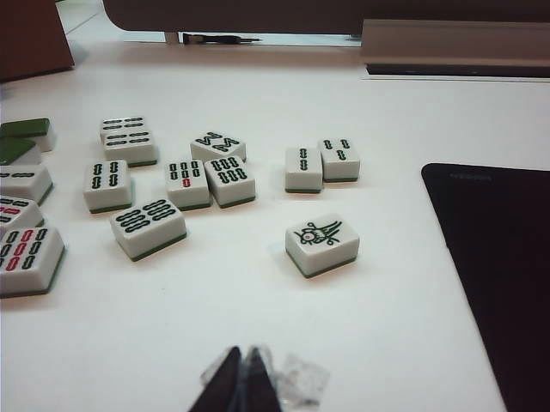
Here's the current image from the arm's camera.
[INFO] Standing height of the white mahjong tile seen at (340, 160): 0.9 inches.
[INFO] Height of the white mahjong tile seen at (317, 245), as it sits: 0.9 inches.
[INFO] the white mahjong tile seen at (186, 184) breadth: 1.2 inches.
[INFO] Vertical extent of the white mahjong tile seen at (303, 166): 0.9 inches.
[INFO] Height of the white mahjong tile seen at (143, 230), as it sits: 0.9 inches.
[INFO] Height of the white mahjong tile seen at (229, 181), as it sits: 0.9 inches.
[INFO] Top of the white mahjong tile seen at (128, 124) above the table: 0.9 inches.
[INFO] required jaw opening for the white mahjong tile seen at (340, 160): 1.3 inches.
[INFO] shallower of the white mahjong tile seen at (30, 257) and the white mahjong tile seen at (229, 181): The white mahjong tile seen at (30, 257).
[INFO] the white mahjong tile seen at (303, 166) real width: 1.2 inches.
